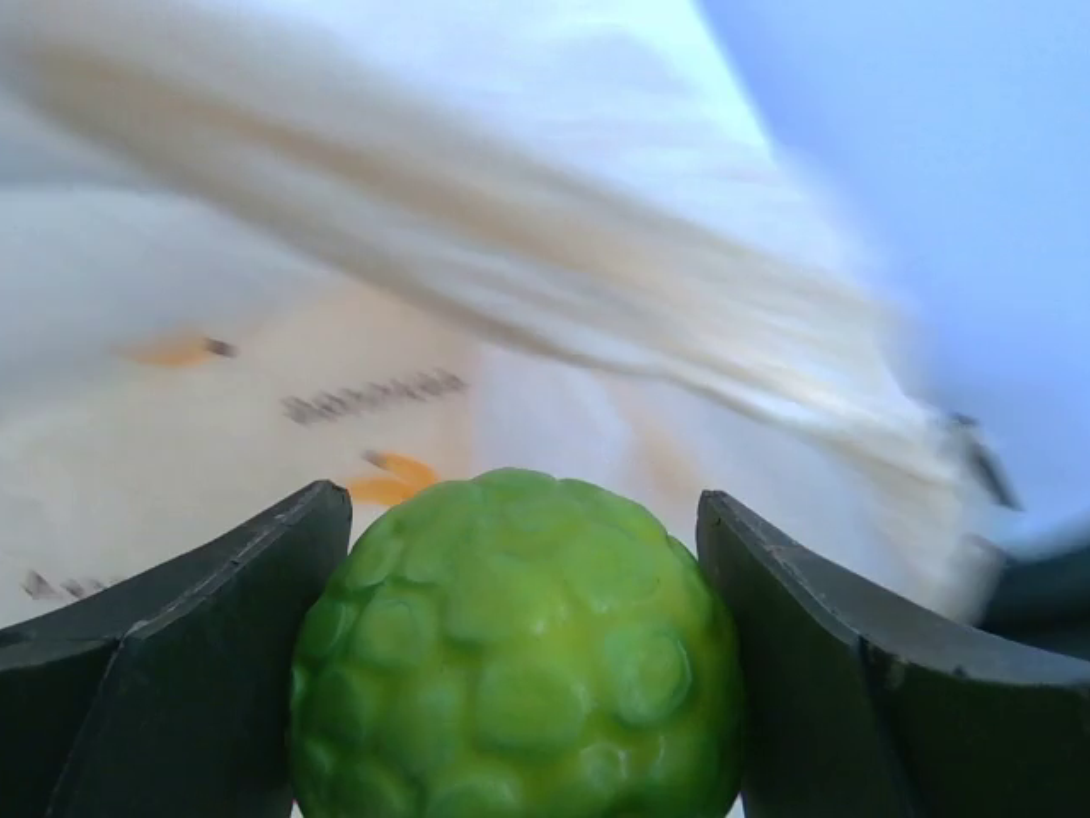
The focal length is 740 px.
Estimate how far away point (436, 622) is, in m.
0.096
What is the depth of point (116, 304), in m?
0.249
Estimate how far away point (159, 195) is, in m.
0.269
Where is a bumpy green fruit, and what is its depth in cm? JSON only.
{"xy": [515, 656], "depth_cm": 9.0}
